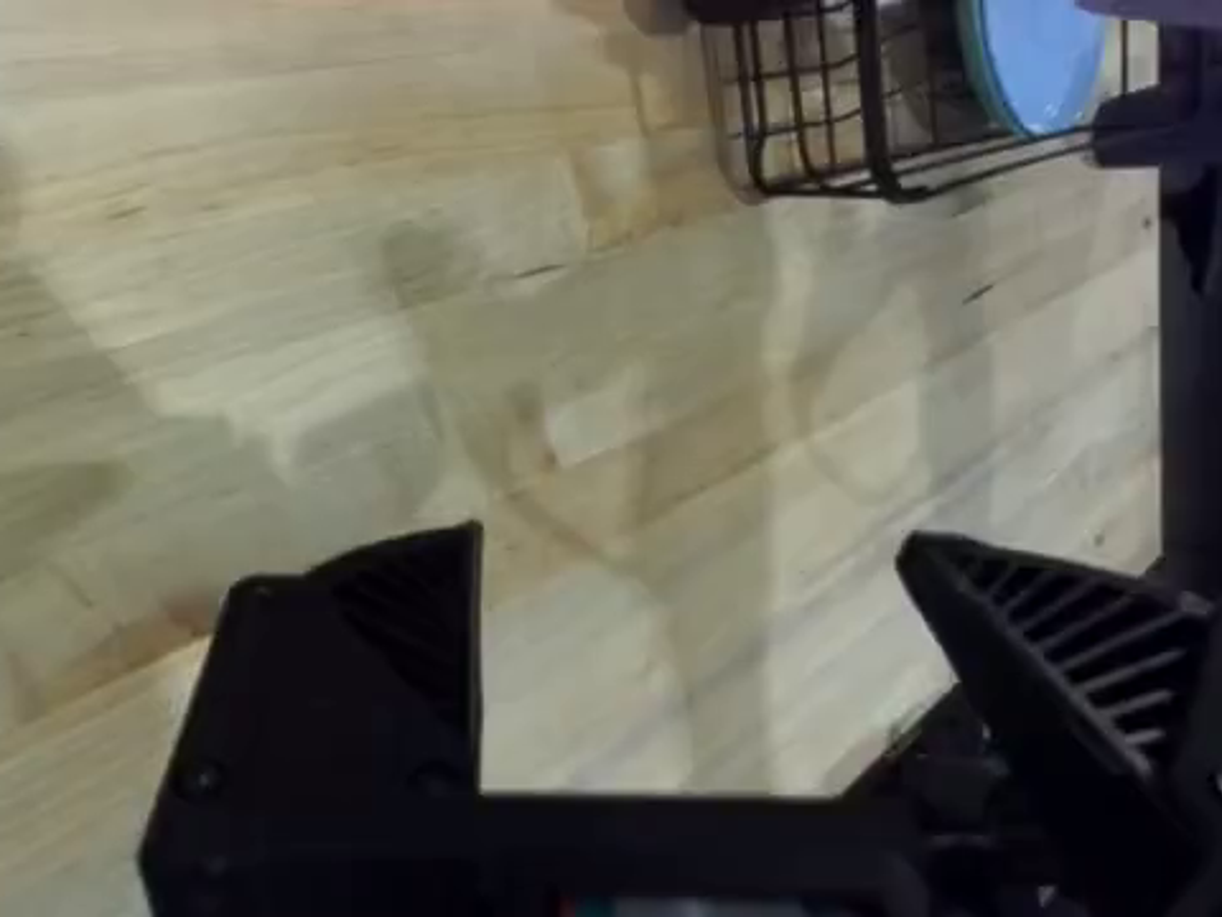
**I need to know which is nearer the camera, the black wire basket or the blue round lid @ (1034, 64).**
the black wire basket

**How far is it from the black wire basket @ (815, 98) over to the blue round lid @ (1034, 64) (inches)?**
8.4 inches

